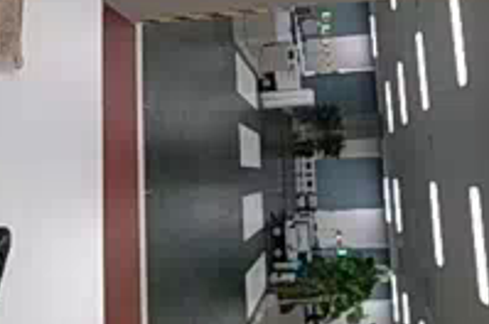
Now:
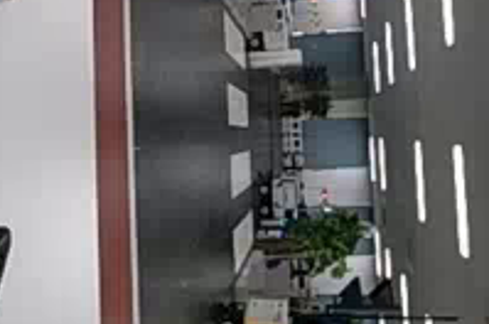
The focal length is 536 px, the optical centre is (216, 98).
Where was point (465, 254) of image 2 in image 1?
[486, 300]
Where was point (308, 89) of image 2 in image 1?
[320, 129]
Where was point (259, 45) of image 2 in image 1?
[271, 85]
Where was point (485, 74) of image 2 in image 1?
out of view
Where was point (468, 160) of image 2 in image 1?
[485, 202]
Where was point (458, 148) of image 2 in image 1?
[474, 190]
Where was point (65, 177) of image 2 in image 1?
[71, 241]
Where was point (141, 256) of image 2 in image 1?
[151, 302]
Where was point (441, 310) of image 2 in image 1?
out of view
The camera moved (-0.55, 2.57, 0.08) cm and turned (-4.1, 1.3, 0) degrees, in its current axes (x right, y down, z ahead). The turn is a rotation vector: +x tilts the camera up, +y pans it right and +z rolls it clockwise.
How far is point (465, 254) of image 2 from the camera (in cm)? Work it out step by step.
Same point in image 1: (486, 300)
Lens distortion: small
Without the rotation = (486, 300) rotated by (4.1, -1.3, 0) degrees = (465, 255)
Shift in y = 255 - 254 = 1 px, too small to triangulate
Depth ≈ 604.9 cm
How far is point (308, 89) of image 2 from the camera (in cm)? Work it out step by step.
Same point in image 1: (320, 129)
Lens distortion: small
Without the rotation = (320, 129) rotated by (4.1, -1.3, 0) degrees = (307, 91)
Shift in y = 91 - 89 = 2 px, too small to triangulate
Depth ≈ 973.1 cm
